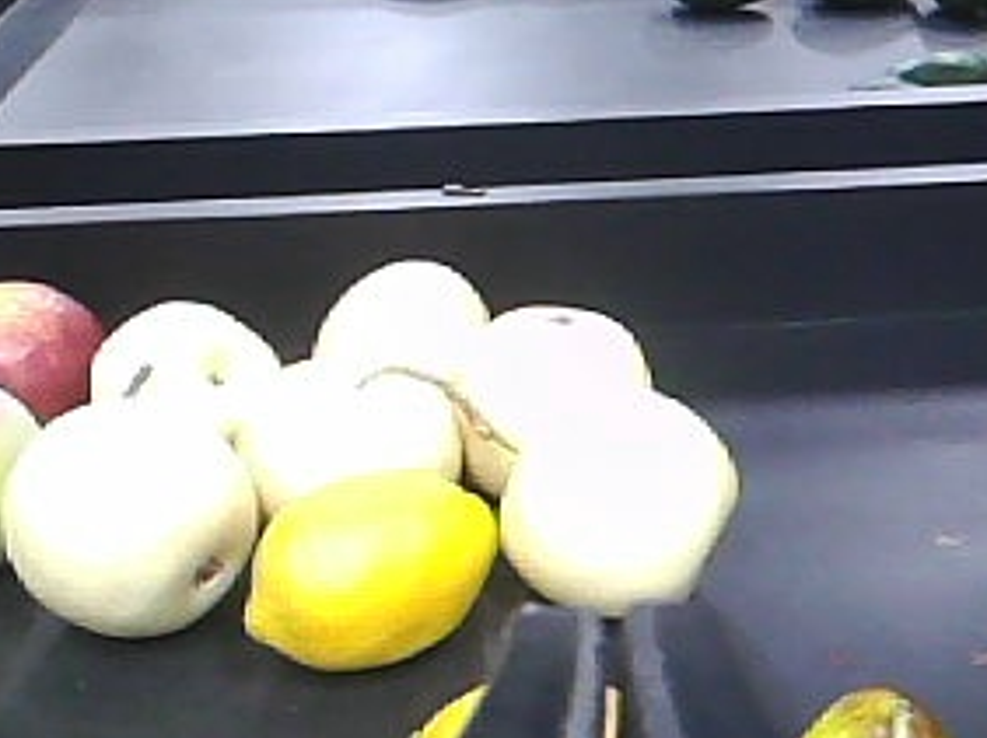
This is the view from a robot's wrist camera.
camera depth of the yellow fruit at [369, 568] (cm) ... 57.4
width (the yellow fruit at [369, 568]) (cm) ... 8.0
